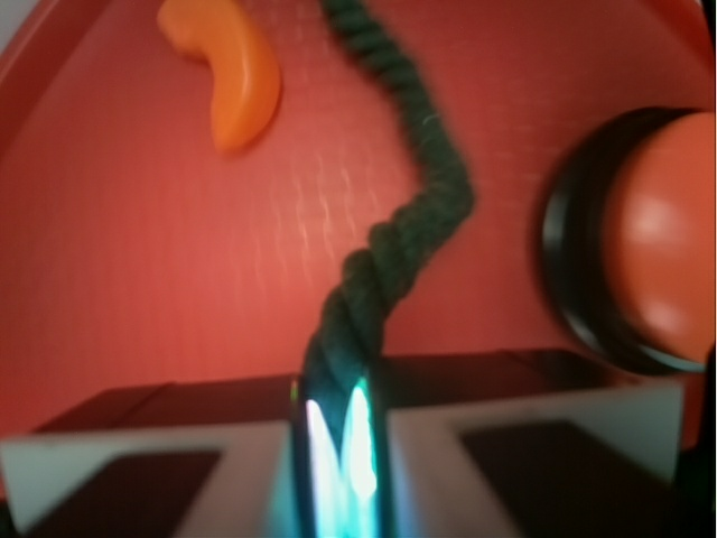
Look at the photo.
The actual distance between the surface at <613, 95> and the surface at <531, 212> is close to 5.6 cm.
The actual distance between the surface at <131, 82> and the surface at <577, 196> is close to 17.4 cm.
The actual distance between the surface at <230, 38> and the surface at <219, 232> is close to 7.0 cm.
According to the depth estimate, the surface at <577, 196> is 11.5 cm from the camera.
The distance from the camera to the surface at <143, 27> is 14.4 cm.
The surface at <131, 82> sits 14.6 cm from the camera.
